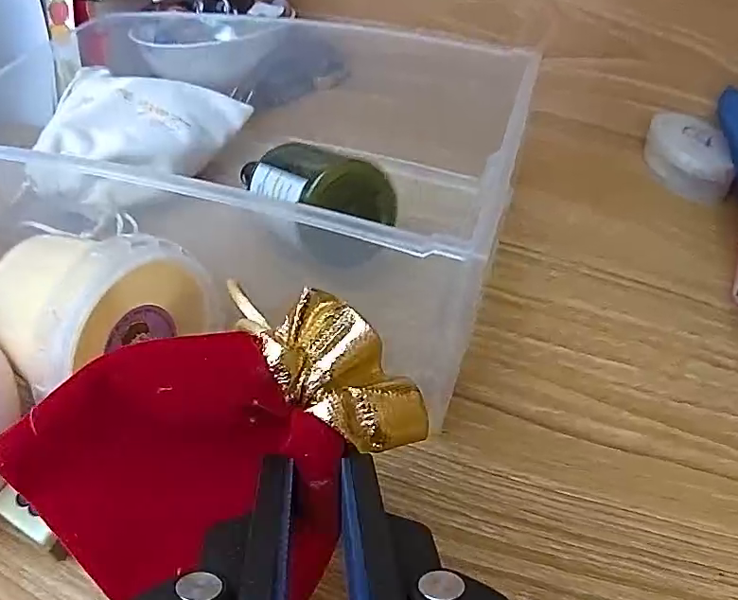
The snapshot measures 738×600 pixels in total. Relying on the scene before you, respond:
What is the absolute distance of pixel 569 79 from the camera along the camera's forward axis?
0.355 meters

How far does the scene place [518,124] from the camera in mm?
192

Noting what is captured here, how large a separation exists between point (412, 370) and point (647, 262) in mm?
159

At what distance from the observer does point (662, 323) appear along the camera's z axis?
0.783 feet

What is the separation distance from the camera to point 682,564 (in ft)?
0.519

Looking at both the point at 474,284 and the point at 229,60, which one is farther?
the point at 229,60

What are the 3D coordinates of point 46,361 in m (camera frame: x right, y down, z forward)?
(-0.085, 0.016, 0.138)

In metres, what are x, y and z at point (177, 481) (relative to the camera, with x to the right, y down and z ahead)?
(-0.041, 0.039, 0.117)

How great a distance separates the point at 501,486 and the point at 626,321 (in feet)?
0.340

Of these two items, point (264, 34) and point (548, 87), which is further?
point (548, 87)

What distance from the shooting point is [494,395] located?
0.676 feet

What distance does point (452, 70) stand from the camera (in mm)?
265

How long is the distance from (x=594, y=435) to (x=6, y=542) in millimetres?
204

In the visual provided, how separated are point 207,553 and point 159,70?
31.8 cm

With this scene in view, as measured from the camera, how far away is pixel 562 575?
15.7 cm

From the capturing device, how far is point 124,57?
1.051ft

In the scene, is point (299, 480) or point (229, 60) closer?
point (299, 480)

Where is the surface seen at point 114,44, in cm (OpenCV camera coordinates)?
(-15.3, -16.1, 31.2)

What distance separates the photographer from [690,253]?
0.909 feet

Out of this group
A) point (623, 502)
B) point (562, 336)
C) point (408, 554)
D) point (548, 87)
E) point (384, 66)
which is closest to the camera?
point (408, 554)

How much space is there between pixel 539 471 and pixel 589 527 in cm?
2.6

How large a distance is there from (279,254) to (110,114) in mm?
156

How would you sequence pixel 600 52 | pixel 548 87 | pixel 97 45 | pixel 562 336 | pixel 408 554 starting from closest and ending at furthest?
pixel 408 554 → pixel 562 336 → pixel 97 45 → pixel 600 52 → pixel 548 87
